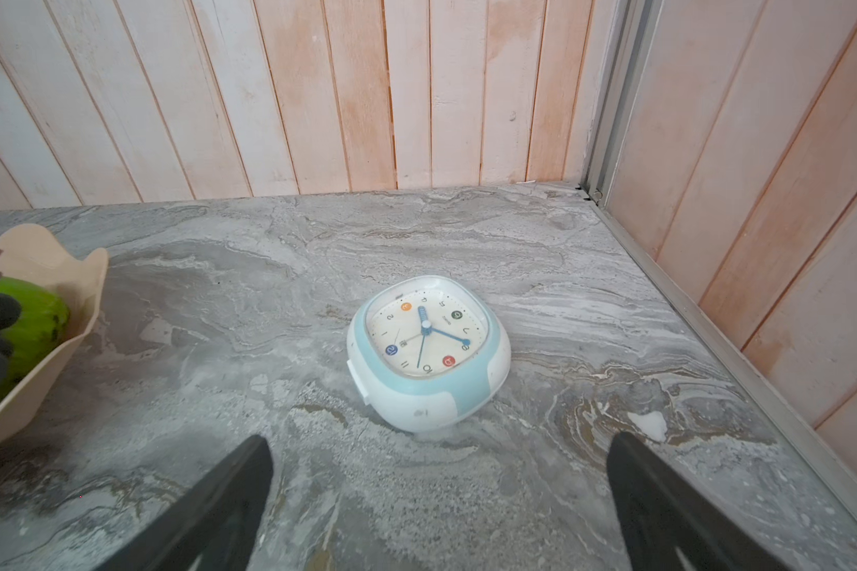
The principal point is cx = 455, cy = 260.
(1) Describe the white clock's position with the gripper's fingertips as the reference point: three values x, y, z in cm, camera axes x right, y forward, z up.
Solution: (-0.9, 12.6, 0.0)
